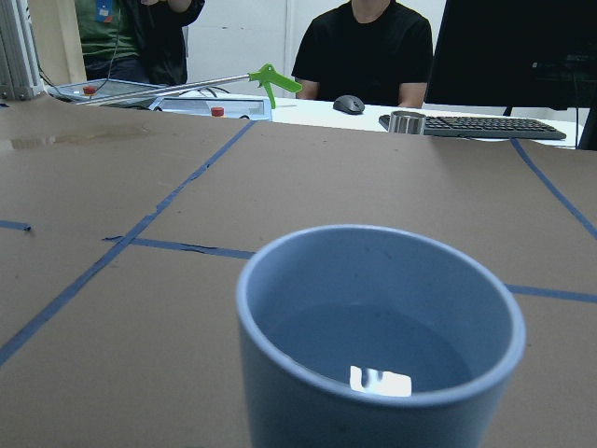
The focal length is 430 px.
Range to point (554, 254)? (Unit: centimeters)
approx. 36.2 centimeters

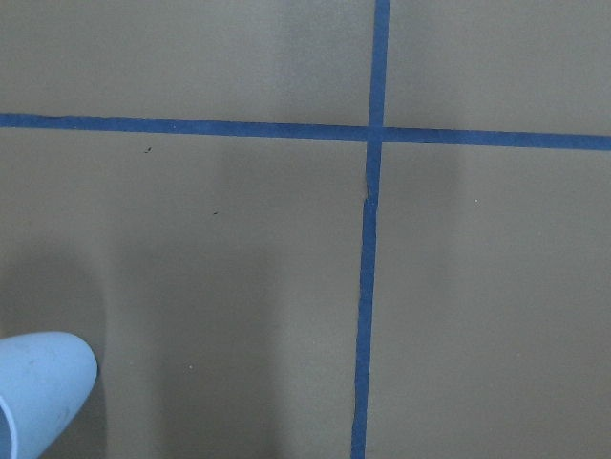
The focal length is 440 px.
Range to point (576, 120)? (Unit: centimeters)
approx. 30.2 centimeters

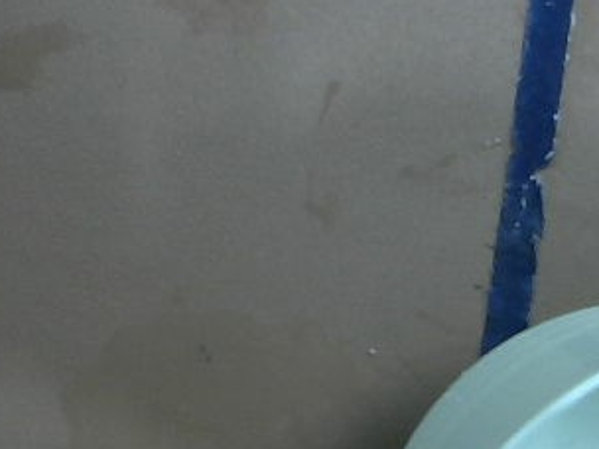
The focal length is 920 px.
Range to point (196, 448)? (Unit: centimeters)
approx. 19.5 centimeters

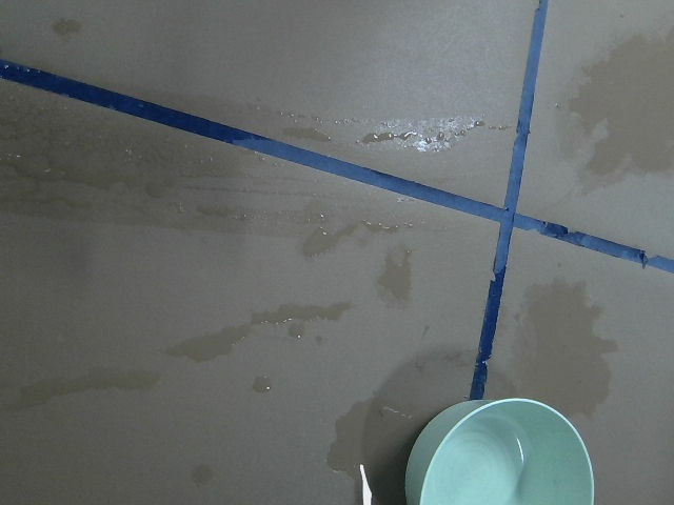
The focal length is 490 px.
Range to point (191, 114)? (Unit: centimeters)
approx. 28.4 centimeters

